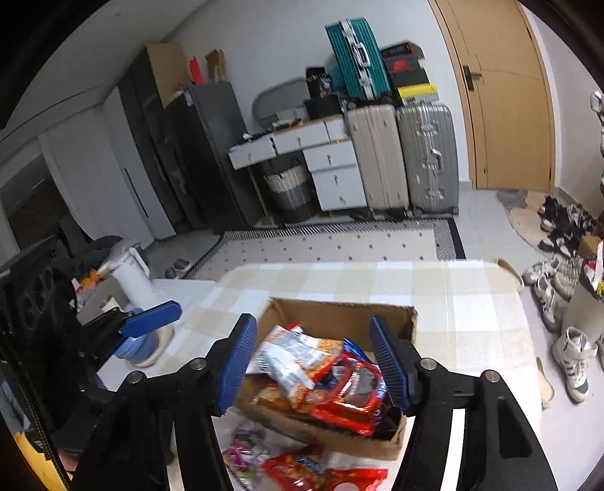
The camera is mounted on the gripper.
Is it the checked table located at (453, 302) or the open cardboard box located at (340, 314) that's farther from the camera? The checked table is deeper.
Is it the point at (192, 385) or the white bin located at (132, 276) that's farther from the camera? The white bin located at (132, 276) is deeper.
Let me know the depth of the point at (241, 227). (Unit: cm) Maybe 240.9 centimetres.
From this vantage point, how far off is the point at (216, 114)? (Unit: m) The camera is 1.817 metres from the point at (216, 114).
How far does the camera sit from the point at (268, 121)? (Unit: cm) Looks like 201.6 centimetres.
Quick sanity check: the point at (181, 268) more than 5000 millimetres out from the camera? No
